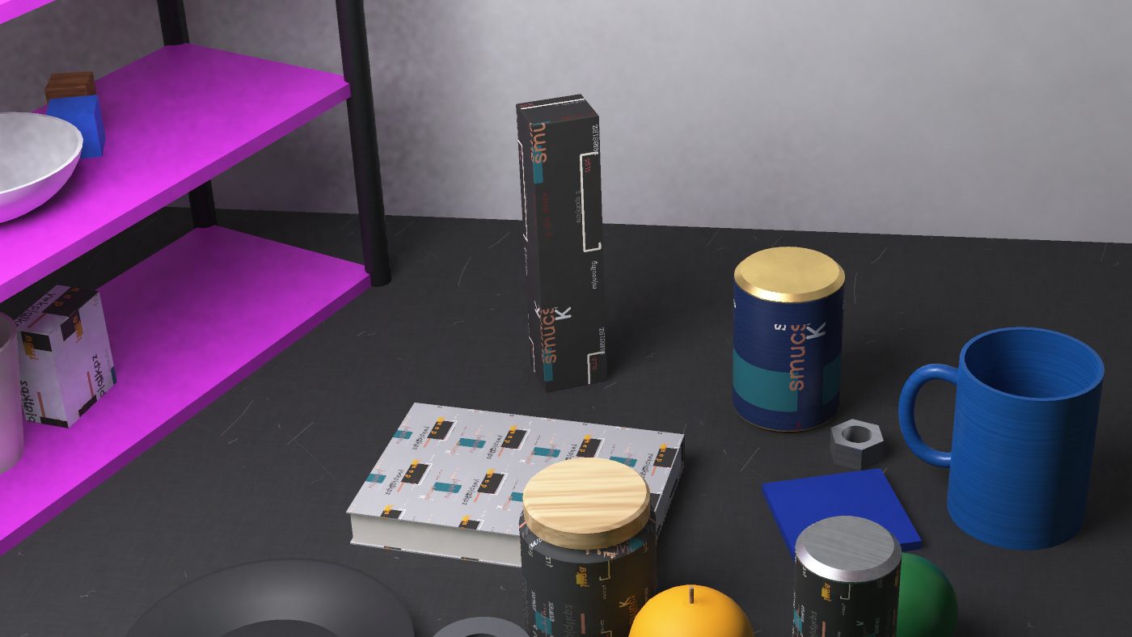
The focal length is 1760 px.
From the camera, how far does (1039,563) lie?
107.4cm

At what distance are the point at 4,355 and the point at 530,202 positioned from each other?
361mm

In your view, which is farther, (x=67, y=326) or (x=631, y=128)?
(x=631, y=128)

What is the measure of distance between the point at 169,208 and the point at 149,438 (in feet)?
1.240

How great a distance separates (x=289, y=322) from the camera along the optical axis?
1.344 meters

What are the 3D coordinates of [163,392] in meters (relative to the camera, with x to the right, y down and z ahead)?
(-0.289, 0.053, 1.264)

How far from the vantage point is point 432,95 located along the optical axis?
1.504 m

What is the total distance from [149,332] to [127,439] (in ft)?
0.479

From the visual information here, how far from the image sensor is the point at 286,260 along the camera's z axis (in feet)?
4.696

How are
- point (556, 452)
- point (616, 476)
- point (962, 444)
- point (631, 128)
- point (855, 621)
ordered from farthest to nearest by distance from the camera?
point (631, 128)
point (556, 452)
point (962, 444)
point (616, 476)
point (855, 621)

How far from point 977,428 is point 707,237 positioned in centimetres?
44.1

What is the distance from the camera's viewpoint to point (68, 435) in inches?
48.02

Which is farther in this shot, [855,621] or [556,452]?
[556,452]

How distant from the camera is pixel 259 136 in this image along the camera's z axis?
1247 mm

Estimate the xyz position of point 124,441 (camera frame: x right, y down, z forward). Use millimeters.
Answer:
(-304, 85, 1210)

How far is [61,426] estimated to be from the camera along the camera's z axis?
48.33 inches

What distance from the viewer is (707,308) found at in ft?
4.461
